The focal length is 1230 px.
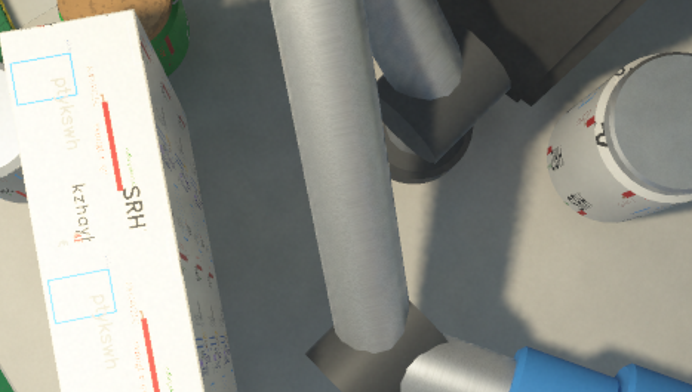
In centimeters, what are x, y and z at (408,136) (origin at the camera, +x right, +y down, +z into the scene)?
(3.3, -3.1, 64.8)

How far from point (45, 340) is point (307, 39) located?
0.331m

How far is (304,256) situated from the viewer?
2.538 ft

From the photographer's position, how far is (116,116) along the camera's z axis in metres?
0.516

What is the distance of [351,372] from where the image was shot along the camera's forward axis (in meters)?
0.622

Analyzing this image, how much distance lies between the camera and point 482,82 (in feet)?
2.065

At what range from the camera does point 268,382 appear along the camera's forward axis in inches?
30.08

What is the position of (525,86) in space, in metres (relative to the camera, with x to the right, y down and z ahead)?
(0.110, -0.067, 0.747)

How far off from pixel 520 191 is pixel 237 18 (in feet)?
0.699

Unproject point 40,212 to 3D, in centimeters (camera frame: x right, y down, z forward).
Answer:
(-12.6, 0.7, 51.1)

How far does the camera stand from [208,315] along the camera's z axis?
2.039ft

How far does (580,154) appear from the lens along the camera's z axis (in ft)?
2.282

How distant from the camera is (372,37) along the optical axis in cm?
58.5

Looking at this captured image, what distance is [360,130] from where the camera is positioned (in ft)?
1.813
